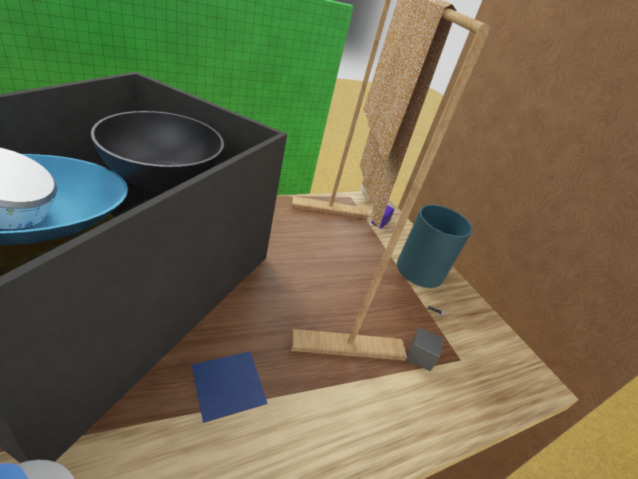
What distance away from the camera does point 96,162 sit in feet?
1.811

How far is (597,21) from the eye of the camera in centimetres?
54.2

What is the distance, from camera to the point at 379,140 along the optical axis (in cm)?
47.5

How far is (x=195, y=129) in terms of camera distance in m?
0.509

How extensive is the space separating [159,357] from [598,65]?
719mm

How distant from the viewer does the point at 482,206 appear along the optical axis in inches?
29.53

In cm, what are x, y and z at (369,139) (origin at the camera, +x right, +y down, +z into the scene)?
(8.0, -15.8, 59.2)

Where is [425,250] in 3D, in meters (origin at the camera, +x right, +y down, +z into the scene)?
(0.175, 0.018, 0.616)

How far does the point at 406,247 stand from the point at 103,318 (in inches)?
18.80

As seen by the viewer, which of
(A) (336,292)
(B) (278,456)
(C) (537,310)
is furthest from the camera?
(C) (537,310)

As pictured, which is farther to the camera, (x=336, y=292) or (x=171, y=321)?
(x=336, y=292)

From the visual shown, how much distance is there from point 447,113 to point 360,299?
0.348m

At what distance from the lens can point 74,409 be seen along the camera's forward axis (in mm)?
339

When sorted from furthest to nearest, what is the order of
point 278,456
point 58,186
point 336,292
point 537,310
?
point 537,310
point 336,292
point 58,186
point 278,456

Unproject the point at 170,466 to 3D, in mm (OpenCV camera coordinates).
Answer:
(-144, 219, 363)

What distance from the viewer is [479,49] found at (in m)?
0.288

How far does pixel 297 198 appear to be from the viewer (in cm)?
77.3

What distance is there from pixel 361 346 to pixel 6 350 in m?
0.379

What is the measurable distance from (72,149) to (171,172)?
0.206m

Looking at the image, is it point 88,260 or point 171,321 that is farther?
point 171,321

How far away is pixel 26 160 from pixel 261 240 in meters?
0.298

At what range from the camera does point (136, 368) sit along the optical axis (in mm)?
405
